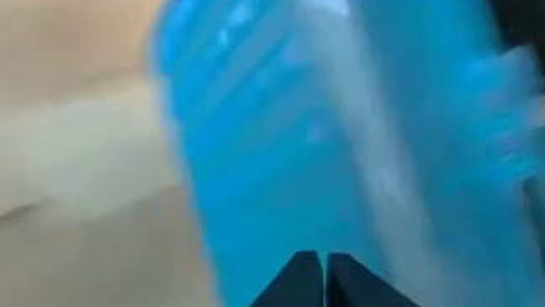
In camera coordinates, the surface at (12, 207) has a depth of 0.219 m.
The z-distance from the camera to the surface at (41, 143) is 0.240 m.
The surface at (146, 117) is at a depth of 0.297 m.
